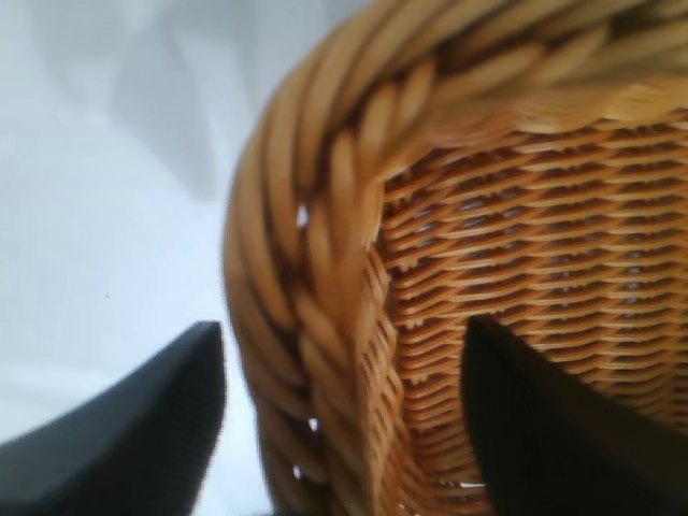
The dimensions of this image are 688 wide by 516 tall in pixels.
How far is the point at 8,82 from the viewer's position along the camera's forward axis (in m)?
0.143

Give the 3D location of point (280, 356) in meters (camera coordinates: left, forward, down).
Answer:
(0.009, 0.073, 0.015)

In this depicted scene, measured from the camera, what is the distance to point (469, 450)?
0.184 meters

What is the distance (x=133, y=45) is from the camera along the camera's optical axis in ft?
0.473

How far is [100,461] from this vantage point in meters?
0.065

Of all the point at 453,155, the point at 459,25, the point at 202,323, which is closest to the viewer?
the point at 459,25

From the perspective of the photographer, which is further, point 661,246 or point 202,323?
point 661,246

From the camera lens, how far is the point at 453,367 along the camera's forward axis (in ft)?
0.556

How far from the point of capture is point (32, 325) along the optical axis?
0.166 m

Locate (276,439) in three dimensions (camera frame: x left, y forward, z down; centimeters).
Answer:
(1.0, 7.8, 2.8)

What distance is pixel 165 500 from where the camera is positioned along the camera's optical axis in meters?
0.087

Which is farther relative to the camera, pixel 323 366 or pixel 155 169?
pixel 155 169

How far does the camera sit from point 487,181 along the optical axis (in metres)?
0.149

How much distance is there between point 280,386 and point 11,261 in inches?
4.77

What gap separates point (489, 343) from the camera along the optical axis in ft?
0.345

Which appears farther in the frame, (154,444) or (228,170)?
(228,170)

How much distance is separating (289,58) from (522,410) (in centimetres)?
10.7

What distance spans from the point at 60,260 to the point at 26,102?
0.145 ft

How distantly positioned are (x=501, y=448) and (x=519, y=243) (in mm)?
70

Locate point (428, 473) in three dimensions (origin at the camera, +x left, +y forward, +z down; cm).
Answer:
(-2.6, 18.4, 7.6)

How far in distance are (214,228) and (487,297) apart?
82 millimetres

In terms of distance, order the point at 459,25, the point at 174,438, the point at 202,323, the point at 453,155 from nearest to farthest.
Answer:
the point at 459,25 → the point at 174,438 → the point at 202,323 → the point at 453,155

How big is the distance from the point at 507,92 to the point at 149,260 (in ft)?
0.415
